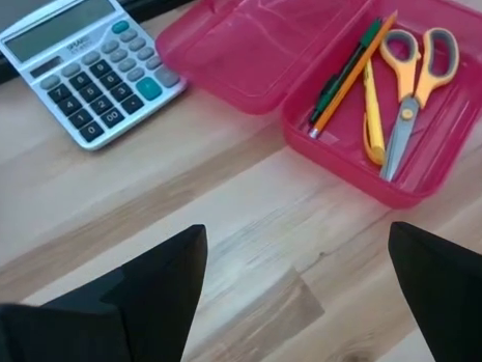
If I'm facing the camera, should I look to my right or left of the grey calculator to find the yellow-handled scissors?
left

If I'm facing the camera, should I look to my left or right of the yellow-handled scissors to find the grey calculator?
right

